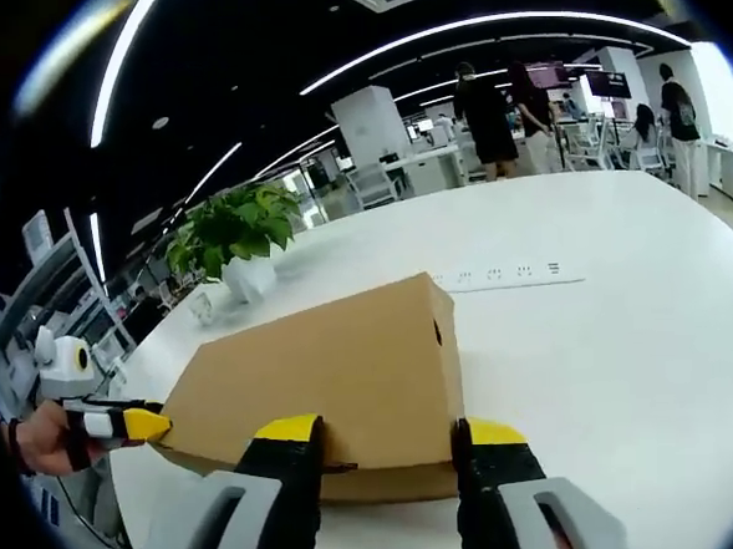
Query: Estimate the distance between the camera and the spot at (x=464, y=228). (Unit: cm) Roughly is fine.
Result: 50
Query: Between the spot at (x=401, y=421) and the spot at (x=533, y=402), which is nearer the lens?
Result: spot at (x=401, y=421)
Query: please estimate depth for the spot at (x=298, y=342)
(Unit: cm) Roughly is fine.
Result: 17
